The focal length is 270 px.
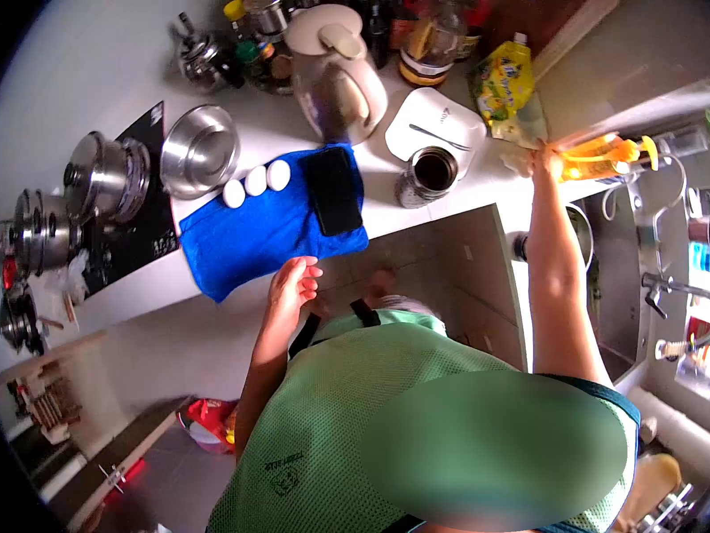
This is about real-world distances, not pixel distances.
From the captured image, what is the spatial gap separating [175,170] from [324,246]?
37.6 centimetres

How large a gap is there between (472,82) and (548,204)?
11.84 inches

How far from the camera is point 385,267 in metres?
1.307

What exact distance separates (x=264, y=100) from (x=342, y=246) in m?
0.357

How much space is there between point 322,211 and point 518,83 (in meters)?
0.407

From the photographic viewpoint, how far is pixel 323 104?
1.118 feet

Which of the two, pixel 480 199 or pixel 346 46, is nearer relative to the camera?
pixel 346 46

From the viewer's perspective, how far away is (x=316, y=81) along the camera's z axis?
0.895ft

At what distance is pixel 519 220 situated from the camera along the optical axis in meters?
0.474

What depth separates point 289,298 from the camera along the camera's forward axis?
0.383 metres

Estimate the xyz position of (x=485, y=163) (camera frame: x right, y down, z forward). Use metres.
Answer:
(0.251, -0.200, 0.462)

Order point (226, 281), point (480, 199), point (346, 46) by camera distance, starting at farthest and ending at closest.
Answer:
point (226, 281)
point (480, 199)
point (346, 46)

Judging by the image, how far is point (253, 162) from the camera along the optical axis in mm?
491

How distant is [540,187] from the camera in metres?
0.355

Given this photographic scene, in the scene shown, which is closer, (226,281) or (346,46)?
(346,46)

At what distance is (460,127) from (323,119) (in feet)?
0.843

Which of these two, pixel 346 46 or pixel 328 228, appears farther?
pixel 328 228

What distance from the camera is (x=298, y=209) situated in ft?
1.611

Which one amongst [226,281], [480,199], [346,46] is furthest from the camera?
[226,281]

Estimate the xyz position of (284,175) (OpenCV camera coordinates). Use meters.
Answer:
(-0.132, -0.165, 0.470)

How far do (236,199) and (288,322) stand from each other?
26.0cm

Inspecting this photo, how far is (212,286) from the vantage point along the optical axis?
20.82 inches

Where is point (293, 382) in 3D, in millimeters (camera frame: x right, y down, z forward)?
(-72, 131, 285)
